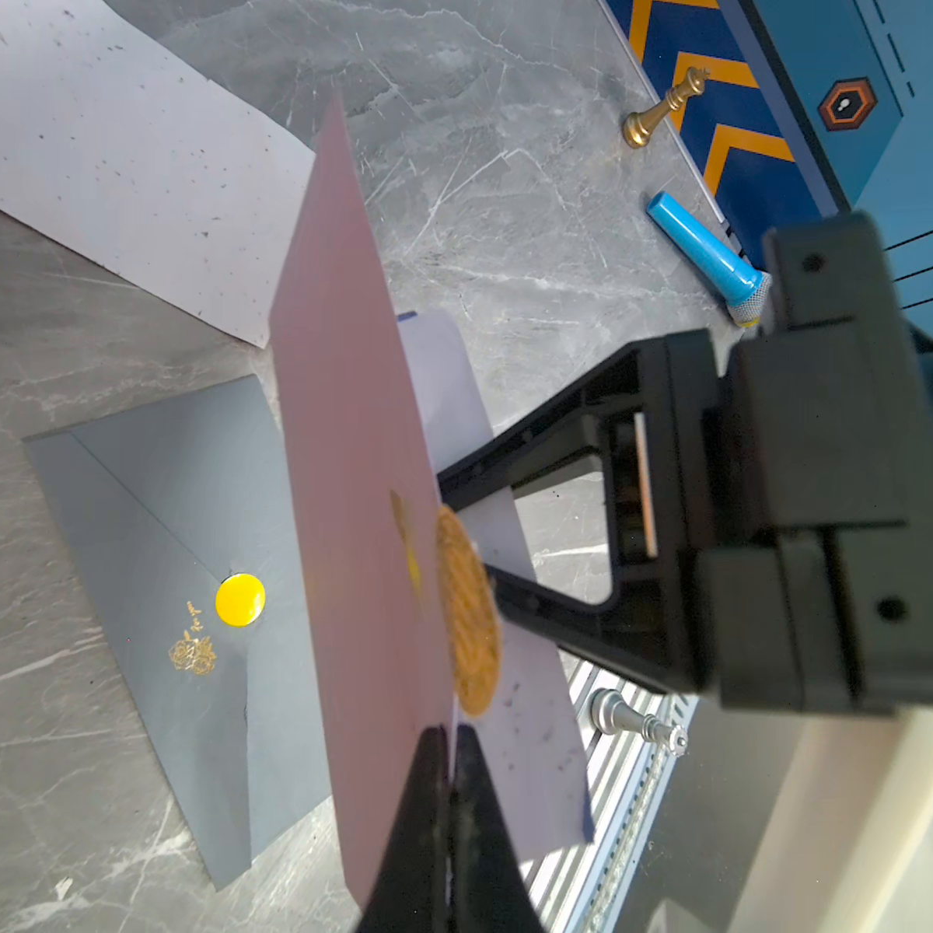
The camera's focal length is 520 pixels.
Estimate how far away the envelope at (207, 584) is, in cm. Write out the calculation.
Real size ≈ 21.9 cm
Edge pixels: (140, 407), (297, 821)
Size in the image = √((297 − 140)² + (821 − 407)²) = 443 px
Depth = focal length × real size / size in the image = 520 × 21.9 / 443 = 25.7 cm
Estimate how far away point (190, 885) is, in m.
0.25
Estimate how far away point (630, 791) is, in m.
0.40
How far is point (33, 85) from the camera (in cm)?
25.6
